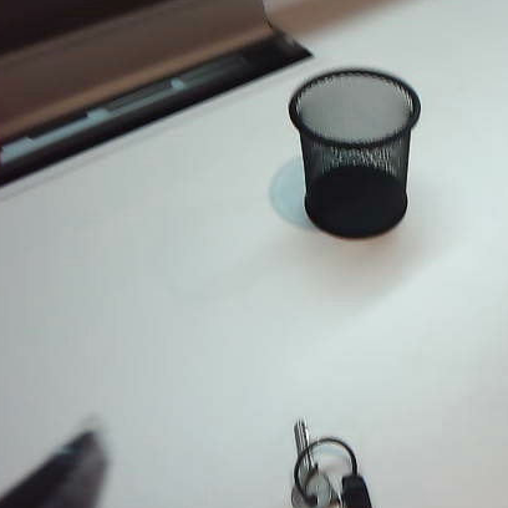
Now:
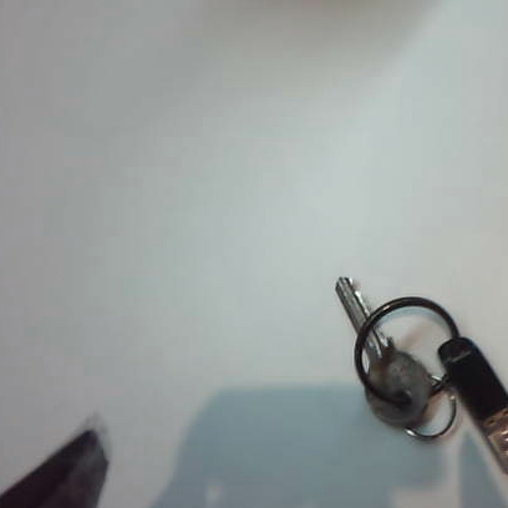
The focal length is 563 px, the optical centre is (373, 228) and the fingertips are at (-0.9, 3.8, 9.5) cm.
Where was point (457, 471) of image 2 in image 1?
out of view
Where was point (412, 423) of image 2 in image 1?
out of view
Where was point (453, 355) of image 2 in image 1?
[349, 484]
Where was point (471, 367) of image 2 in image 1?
[357, 494]
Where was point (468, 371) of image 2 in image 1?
[355, 496]
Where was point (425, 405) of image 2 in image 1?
out of view
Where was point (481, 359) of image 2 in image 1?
[365, 491]
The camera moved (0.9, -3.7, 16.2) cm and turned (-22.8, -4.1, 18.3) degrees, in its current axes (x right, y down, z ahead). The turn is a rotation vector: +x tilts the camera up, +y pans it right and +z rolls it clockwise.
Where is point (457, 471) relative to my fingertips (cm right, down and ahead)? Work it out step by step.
In image 1: out of view, so can't triangulate
Estimated depth ~ 17.7 cm
Right of the camera = (x - centre x) * depth / focal length = (457 - 373) * 17.7 / 563 = 2.6 cm
Down from the camera = (y - centre y) * depth / focal length = (471 - 228) * 17.7 / 563 = 7.6 cm
Offset = (right, down, depth) - fingertips = (2.6, 7.6, 17.7) - (-0.9, 3.8, 9.5) = (3.5, 3.8, 8.2) cm
Would the fingertips close on that exact spot? no
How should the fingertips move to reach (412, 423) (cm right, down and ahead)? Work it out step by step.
In image 1: out of view, so can't triangulate
Estimated depth ~ 18.3 cm
Right of the camera = (x - centre x) * depth / focal length = (412 - 373) * 18.3 / 563 = 1.3 cm
Down from the camera = (y - centre y) * depth / focal length = (423 - 228) * 18.3 / 563 = 6.3 cm
Offset = (right, down, depth) - fingertips = (1.3, 6.3, 18.3) - (-0.9, 3.8, 9.5) = (2.2, 2.5, 8.8) cm
Would the fingertips close on that exact spot? no
